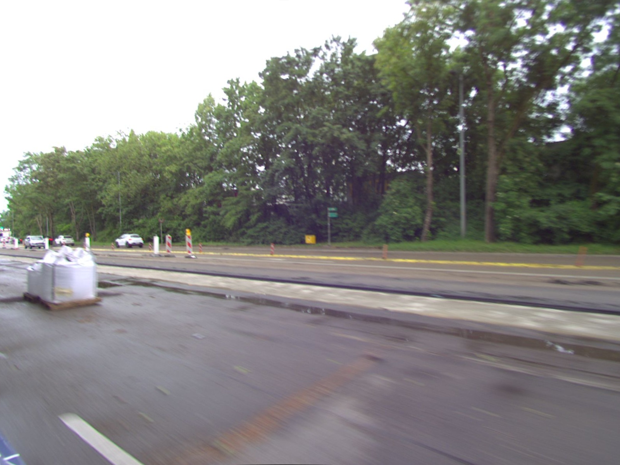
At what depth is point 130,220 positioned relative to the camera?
4923cm

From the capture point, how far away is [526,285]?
952 centimetres

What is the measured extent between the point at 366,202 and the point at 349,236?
206 inches

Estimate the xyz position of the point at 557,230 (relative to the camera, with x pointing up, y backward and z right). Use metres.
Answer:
(0.10, -23.05, 14.09)

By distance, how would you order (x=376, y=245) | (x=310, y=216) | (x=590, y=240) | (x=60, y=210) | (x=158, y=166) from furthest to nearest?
(x=60, y=210), (x=158, y=166), (x=310, y=216), (x=376, y=245), (x=590, y=240)

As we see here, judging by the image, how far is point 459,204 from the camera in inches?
1023

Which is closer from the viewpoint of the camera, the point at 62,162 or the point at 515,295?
the point at 515,295

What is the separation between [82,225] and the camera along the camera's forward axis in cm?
6622

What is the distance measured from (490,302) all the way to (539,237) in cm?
1547

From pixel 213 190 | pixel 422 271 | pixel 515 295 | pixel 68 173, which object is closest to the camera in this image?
pixel 515 295

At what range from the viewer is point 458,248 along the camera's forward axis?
22227 millimetres

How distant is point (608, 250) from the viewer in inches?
716

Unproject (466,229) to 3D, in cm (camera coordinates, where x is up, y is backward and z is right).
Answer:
(19, -2454, 964)

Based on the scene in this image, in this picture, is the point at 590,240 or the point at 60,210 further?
the point at 60,210

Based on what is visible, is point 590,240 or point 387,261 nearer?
point 387,261

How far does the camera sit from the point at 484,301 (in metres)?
8.00

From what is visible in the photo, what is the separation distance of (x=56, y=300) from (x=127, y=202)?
45765 millimetres

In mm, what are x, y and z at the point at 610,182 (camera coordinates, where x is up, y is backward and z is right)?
(2399, -19979, 14764)

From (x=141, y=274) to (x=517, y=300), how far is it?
13.3 metres

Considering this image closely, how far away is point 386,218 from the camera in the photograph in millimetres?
26501

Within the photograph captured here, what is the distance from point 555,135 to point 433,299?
72.3 ft

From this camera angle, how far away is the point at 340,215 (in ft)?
114

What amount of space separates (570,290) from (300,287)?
620 centimetres
